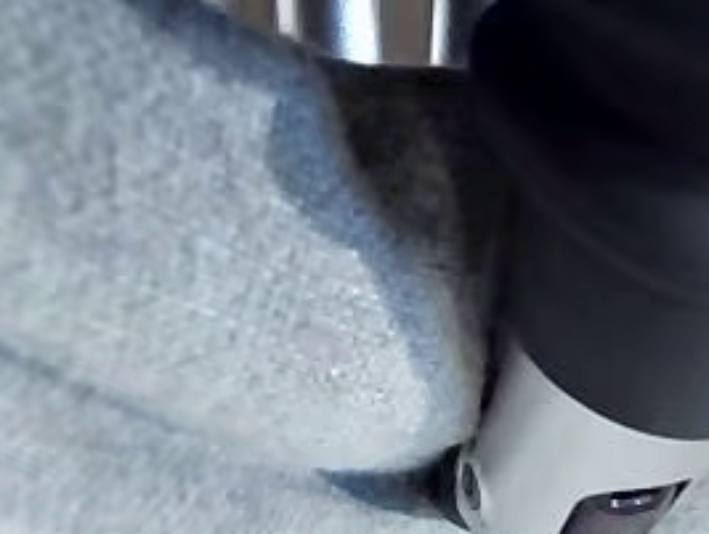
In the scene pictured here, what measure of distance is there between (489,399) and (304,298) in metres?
0.020

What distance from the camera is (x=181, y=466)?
83 millimetres

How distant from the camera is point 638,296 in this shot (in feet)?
0.210

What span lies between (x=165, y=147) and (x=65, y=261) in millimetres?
14

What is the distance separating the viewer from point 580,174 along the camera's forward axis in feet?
0.200

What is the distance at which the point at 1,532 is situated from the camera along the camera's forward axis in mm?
87

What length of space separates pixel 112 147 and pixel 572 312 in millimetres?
46

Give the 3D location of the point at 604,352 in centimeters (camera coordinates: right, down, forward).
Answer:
(2.1, 0.7, 6.6)

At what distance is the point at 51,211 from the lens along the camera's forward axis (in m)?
0.081

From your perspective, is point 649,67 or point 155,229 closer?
point 649,67

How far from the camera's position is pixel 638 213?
0.194ft

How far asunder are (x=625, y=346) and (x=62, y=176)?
54mm

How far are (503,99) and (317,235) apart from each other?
0.020 metres

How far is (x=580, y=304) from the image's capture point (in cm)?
6.6

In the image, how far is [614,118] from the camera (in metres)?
0.059

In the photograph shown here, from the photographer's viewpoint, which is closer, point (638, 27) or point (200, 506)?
point (638, 27)

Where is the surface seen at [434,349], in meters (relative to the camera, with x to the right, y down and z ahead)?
(0.007, 0.007, 0.072)

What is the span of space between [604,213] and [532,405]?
18 mm

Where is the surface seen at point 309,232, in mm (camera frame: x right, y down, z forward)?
(-4, -3, 73)

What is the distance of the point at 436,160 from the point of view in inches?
2.76
